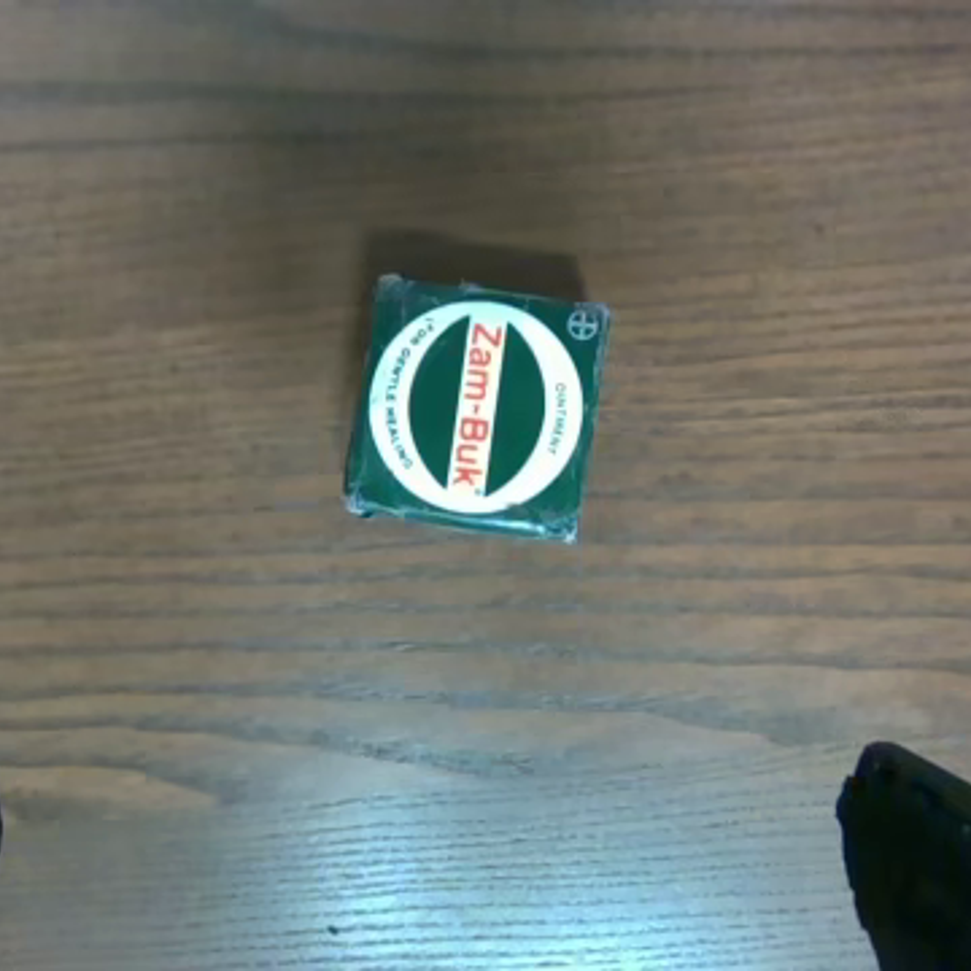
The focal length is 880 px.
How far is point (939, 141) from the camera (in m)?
0.251
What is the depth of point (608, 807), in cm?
25.1
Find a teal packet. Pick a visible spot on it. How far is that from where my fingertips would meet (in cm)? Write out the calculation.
Where the fingertips would meet: pixel (401, 795), depth ≈ 9.5 cm
Teal packet: pixel (473, 432), depth ≈ 23.0 cm
Ahead = object depth − fingertip depth = 23.0 − 9.5 = 13.5 cm
Right of the fingertips ≈ 1.7 cm
Down from the fingertips ≈ -4.8 cm
Total distance = √(ahead² + right² + down²) = √(13.5² + 1.7² + (-4.8)²) = 14.4 cm
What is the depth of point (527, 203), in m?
0.257
